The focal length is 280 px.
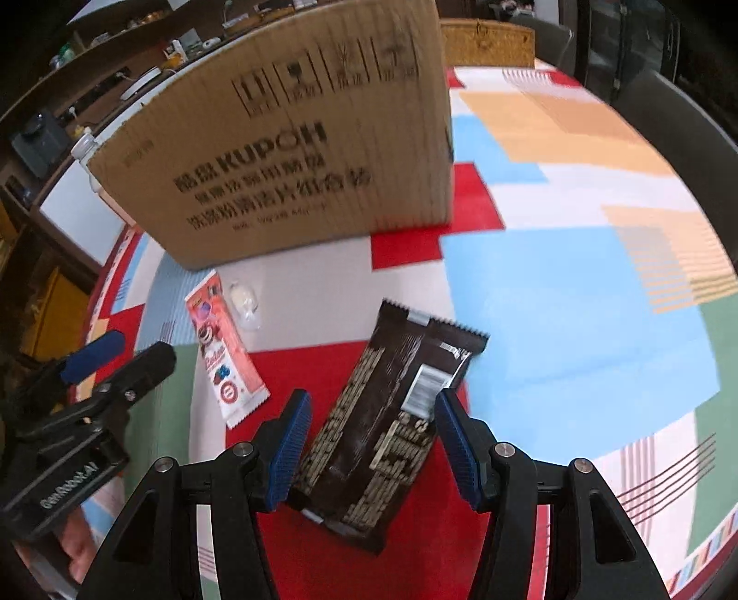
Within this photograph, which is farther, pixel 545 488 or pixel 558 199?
pixel 558 199

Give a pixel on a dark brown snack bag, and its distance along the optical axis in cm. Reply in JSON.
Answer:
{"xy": [392, 415], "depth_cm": 12.9}

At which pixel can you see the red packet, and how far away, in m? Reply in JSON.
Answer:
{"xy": [226, 355], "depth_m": 0.170}

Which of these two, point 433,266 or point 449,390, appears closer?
point 449,390

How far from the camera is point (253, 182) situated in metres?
0.14

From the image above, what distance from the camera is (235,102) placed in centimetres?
9.4

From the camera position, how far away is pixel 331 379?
15.9cm

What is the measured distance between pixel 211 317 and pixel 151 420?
11.0cm

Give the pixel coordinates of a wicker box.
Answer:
(485, 44)

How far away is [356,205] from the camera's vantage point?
0.545 ft

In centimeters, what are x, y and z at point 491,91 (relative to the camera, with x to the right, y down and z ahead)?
(16.6, -31.7, 27.7)

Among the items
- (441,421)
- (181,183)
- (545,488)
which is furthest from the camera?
(181,183)

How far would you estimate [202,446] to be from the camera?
157mm

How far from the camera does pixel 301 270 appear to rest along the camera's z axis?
198 millimetres

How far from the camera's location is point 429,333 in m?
0.15

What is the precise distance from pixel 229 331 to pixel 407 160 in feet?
0.51

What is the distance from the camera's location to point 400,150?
0.422 ft

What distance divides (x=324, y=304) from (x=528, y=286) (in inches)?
5.14

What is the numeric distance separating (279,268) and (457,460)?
17.6 cm

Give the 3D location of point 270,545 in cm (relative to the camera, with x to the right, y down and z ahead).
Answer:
(-6.1, 13.5, 12.1)
